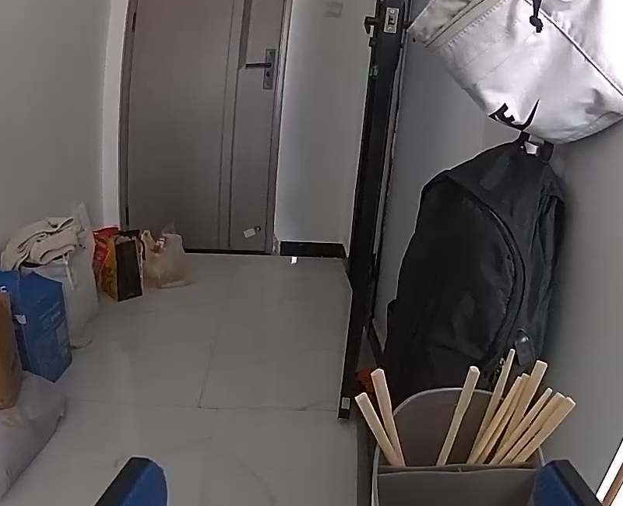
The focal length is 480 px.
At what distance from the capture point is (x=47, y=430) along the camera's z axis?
3.277 feet

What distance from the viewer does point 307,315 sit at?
183.9 cm

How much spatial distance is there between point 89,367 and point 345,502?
0.91 m

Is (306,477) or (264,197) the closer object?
(306,477)

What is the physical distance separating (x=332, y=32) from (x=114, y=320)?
5.551 ft

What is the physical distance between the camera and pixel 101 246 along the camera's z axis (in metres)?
1.83

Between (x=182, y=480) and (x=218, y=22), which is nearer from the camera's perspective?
(x=182, y=480)

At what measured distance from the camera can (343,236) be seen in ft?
8.49

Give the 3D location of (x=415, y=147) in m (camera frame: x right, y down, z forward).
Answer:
(0.270, -0.287, 1.243)

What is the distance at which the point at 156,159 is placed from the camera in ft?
8.01

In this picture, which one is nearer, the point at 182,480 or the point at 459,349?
the point at 459,349

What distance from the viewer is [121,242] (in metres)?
1.82

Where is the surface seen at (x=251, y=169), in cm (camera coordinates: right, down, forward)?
(-31.1, -44.2, 247.9)

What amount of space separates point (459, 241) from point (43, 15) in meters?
1.77

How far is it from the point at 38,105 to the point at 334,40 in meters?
1.42

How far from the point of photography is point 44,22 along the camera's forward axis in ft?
4.85

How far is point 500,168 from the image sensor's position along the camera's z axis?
0.53 m
